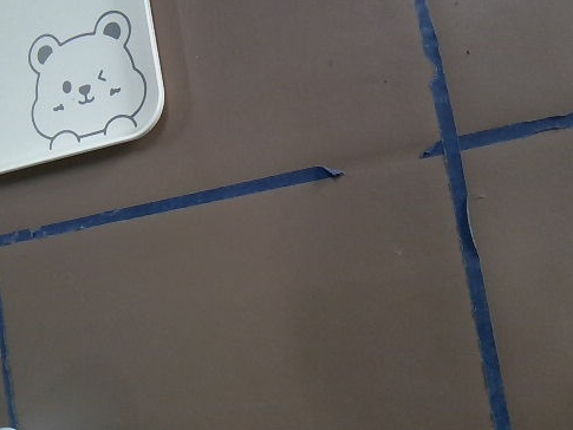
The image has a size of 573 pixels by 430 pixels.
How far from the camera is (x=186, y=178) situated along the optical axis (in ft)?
1.38

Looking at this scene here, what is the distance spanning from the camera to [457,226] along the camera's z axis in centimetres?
36.8

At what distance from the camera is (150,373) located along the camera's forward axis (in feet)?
1.41

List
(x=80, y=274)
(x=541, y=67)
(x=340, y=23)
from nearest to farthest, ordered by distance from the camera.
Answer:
(x=541, y=67) < (x=340, y=23) < (x=80, y=274)

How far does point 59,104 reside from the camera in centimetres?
45.2

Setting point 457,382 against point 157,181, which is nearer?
point 457,382

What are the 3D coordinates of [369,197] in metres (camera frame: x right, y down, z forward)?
(0.057, -0.012, 0.383)

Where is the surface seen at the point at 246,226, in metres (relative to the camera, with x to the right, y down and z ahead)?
(-0.030, 0.008, 0.408)

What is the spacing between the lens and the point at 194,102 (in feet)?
1.38

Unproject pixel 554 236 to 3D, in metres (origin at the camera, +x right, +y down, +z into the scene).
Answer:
(0.167, 0.014, 0.352)

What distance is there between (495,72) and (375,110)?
7.9 cm

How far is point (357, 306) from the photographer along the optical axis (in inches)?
15.19

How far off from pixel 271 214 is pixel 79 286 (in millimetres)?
178

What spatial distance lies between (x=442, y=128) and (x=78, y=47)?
0.981ft

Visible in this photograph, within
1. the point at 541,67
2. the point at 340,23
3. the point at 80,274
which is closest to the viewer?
the point at 541,67

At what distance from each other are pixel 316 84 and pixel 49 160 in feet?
0.76

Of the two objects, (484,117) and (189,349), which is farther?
(189,349)

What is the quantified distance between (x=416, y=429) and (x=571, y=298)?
131mm

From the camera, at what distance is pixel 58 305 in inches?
17.87

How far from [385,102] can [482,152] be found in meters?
0.07

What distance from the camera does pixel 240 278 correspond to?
40.9 cm

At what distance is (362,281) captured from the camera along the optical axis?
1.262 feet

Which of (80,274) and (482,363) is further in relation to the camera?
(80,274)
